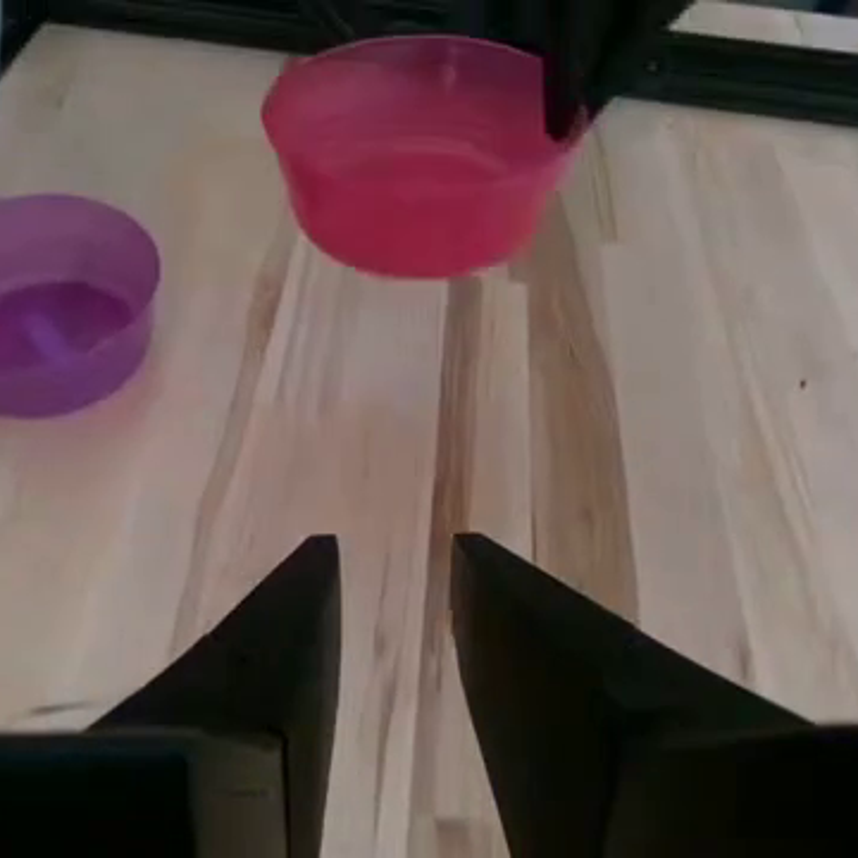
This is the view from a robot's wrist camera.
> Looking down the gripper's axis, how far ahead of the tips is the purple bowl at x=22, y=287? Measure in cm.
31.2cm.
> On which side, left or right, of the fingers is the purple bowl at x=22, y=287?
Left.
